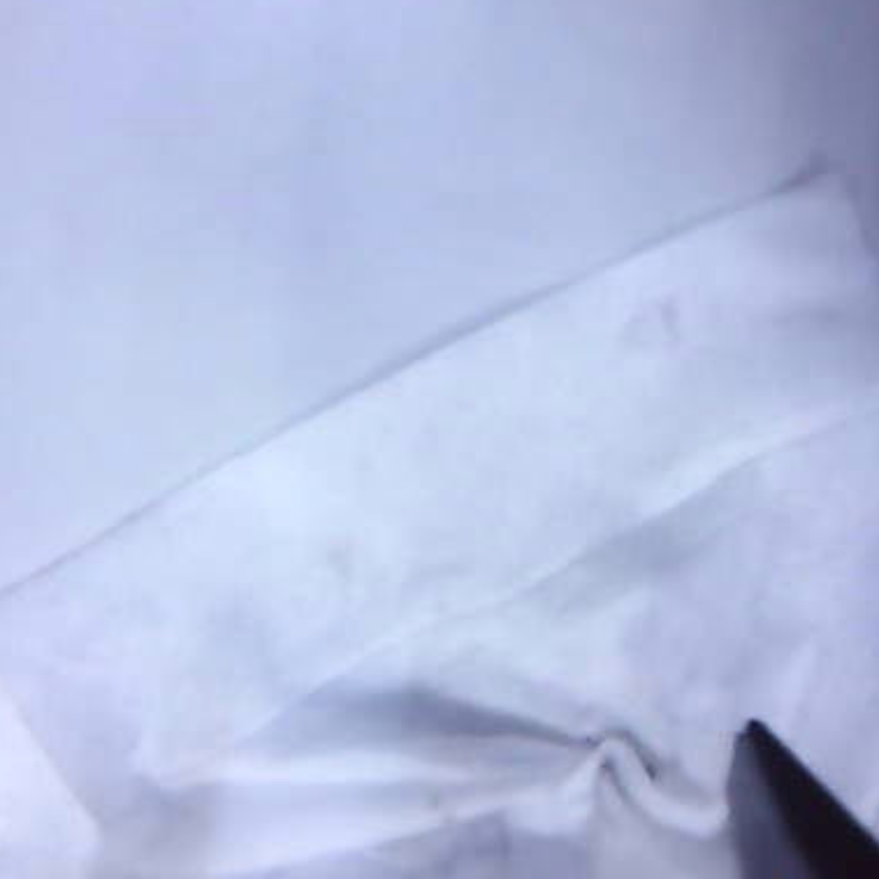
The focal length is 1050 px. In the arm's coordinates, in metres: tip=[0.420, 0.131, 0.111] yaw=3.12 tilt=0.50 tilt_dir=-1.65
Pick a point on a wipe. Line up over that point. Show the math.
Wipe: at (492, 601)
Where the gripper would land: (388, 519)
Gap right in the picture ≈ 0.018 m
Gap up in the picture ≈ -0.014 m
Picture right, in the arm's axes = (cos(yaw), sin(yaw)) = (cos(3.12), sin(3.12)) = (-1.000, 0.022)
Picture up, in the arm's axes = (-sin(yaw), cos(yaw)) = (-0.022, -1.000)
Move = gap right × picture right + gap up × picture up = 0.018 × (-1.000, 0.022) + (-0.014) × (-0.022, -1.000) = (-0.018, 0.014) m
Target = tip + move = (0.420, 0.131) + (-0.018, 0.014) = (0.402, 0.145) m
Length of the move = √((-0.018)² + 0.014²) = 0.023 m
Lined up already (within 0.02 m)? 0.023 ≥ 0.02, so no
